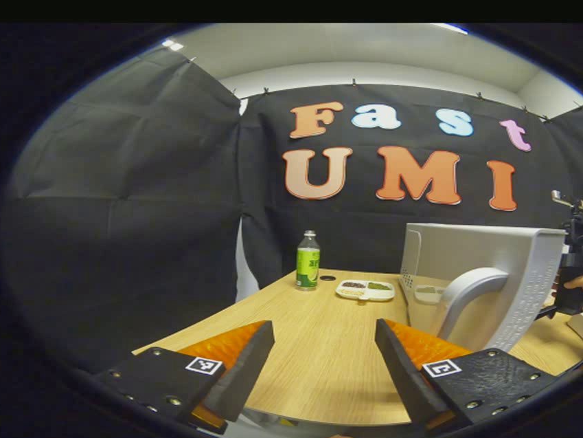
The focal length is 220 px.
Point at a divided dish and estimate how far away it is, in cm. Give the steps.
Location: (365, 290)
Endpoints: (335, 288), (395, 292)
Size in pixels = √((395 - 335)² + (292 - 288)²) = 60 px
True size ≈ 17.1 cm
Distance from the camera = focal length · true size / size in pixels = 220 · 17.1 / 60 = 62.7 cm
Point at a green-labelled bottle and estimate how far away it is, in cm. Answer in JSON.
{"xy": [307, 260], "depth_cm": 57.7}
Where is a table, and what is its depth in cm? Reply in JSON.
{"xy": [320, 371], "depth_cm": 24.3}
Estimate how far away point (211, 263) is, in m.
0.915
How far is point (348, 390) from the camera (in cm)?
20.2
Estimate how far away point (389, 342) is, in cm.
11.4
